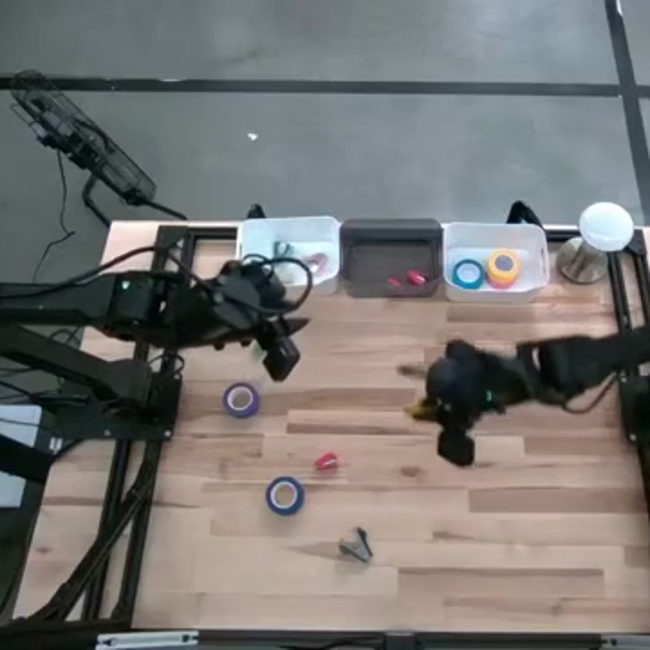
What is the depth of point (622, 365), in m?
0.702
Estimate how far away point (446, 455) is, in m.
0.778
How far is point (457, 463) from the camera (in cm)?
79.4
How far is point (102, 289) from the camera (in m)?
0.641
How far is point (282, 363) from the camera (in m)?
0.724
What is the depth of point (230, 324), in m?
0.627
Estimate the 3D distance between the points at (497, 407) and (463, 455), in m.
0.081
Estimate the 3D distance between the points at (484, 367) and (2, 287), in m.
0.568
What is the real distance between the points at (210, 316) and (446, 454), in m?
0.359
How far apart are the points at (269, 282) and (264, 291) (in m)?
0.013
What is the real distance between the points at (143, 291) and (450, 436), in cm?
42.7
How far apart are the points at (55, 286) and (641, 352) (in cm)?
68.6
